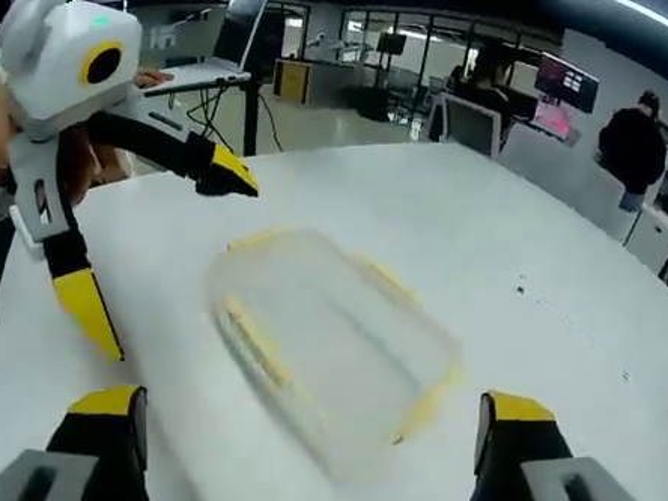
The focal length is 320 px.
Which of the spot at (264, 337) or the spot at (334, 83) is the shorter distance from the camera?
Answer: The spot at (264, 337)
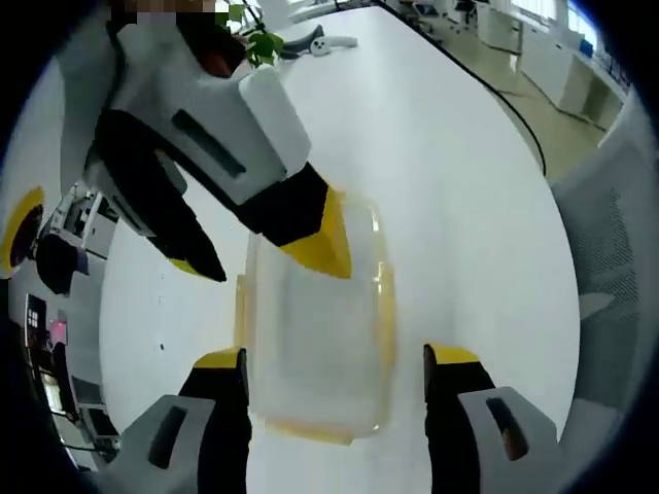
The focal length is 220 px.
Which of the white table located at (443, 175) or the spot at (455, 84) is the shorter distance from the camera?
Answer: The white table located at (443, 175)
